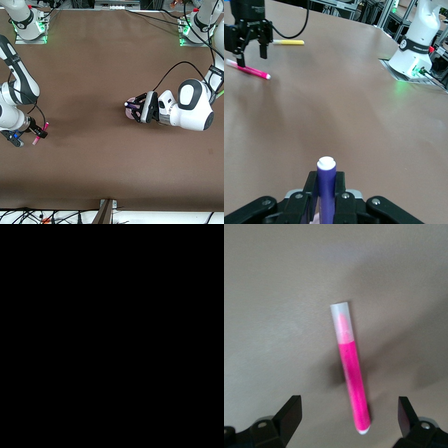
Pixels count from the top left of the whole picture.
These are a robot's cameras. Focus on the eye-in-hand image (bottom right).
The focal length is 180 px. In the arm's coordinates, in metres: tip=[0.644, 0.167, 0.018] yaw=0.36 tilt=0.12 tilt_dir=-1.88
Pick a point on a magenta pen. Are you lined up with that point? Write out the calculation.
Magenta pen: at (350, 374)
Going straight down, the gripper lands at: (352, 396)
Error right in the image: about -0.001 m
Error up in the image: about 0.023 m
Image right, in the arm's axes = (cos(yaw), sin(yaw)) = (cos(0.36), sin(0.36)) = (0.936, 0.352)
Image up, in the arm's axes = (-sin(yaw), cos(yaw)) = (-0.352, 0.936)
Move = error right * image right + error up * image up = -0.001 * (0.936, 0.352) + 0.023 * (-0.352, 0.936) = (-0.009, 0.021) m
Target = tip + move = (0.644, 0.167) + (-0.009, 0.021) = (0.635, 0.188) m
Length of the move = sqrt((-0.009)^2 + 0.021^2) = 0.023 m
Lined up (within 0.02 m)? 0.023 >= 0.02, so no
